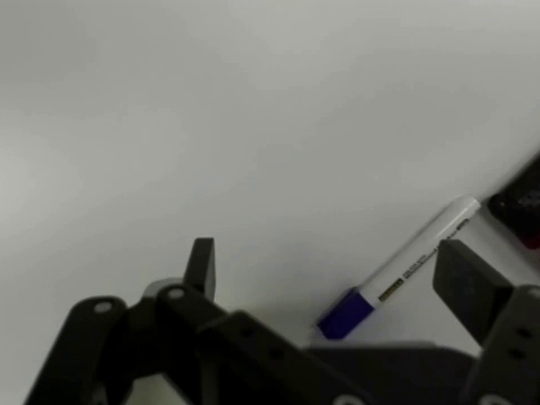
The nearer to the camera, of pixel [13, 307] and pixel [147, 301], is pixel [147, 301].
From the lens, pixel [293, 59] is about 27.3cm away.
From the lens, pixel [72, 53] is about 27.3cm away.
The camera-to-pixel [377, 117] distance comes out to 27.6cm.
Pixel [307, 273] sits 28.8cm from the camera.
